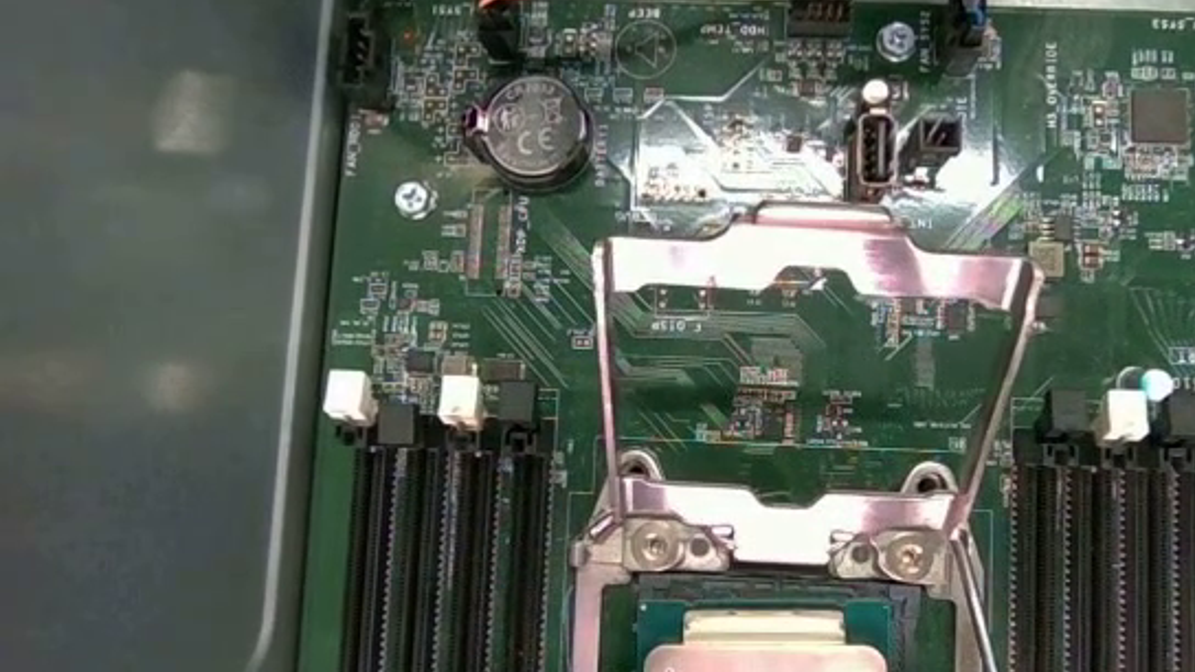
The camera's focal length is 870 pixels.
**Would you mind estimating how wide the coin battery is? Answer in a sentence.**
To grasp the coin battery, the gripper must open about 0.023 m.

